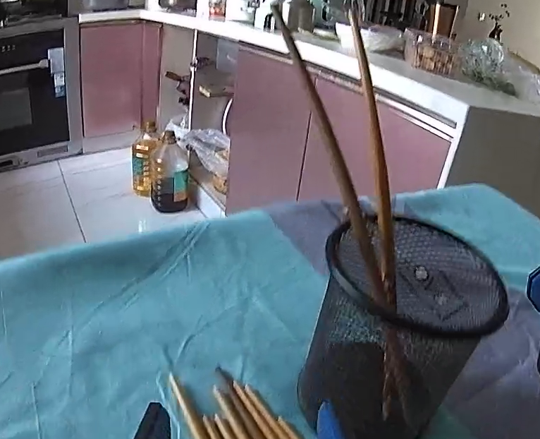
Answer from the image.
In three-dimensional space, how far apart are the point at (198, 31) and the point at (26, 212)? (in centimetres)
103.1

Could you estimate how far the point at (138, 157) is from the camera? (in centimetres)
177.5

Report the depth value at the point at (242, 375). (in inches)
9.3

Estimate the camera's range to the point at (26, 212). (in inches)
65.4

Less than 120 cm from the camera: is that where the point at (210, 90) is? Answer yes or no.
No.

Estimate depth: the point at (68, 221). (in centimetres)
163.6

